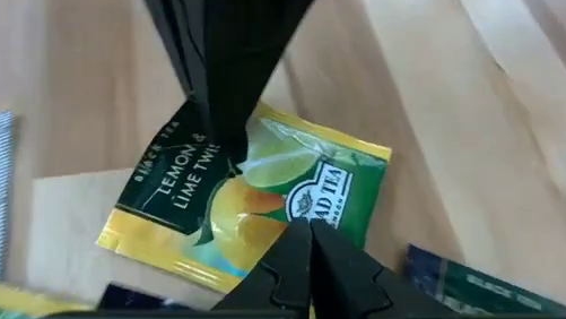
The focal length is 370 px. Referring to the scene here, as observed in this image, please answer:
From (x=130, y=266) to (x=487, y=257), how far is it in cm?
11.1

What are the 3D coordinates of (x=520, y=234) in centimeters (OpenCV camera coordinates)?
(8.1, 2.6, 12.3)

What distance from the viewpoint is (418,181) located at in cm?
12.6

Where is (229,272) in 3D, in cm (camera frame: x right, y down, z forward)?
(-1.5, 3.1, 10.1)

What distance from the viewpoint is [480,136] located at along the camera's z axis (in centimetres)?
13.9

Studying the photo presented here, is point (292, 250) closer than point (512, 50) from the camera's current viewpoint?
Yes

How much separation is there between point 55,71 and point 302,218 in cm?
9.5

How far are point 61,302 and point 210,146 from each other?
2.32 inches

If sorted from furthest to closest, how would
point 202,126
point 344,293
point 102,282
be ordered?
point 202,126 → point 102,282 → point 344,293

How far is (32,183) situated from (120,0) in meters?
0.08

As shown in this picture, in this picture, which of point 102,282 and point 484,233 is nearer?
point 102,282

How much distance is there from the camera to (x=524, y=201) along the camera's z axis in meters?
0.13

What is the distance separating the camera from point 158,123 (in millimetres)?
120

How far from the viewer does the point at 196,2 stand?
0.09 meters

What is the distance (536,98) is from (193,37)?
0.14 meters

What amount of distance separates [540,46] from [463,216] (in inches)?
3.90

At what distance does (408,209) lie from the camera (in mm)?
120

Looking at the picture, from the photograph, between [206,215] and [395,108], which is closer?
[206,215]

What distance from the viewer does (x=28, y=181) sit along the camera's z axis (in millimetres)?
106

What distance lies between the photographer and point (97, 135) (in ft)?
0.38

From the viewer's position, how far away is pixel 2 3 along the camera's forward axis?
131 millimetres

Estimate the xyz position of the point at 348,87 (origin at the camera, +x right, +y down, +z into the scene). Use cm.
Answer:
(2.5, -2.7, 13.9)

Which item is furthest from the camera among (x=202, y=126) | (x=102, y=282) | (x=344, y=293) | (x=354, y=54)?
(x=354, y=54)
